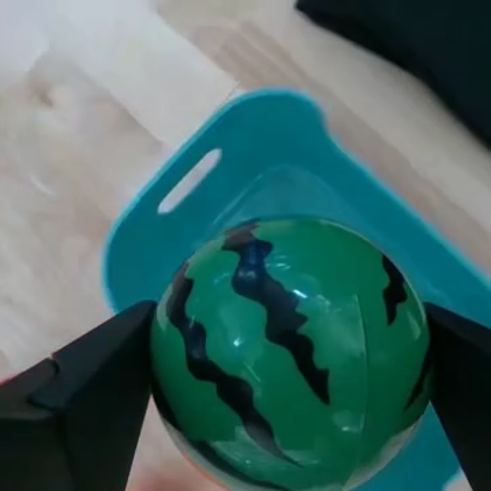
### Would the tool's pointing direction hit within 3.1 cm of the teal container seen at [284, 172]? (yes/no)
Yes

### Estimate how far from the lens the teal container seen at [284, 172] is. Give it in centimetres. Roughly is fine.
21 cm

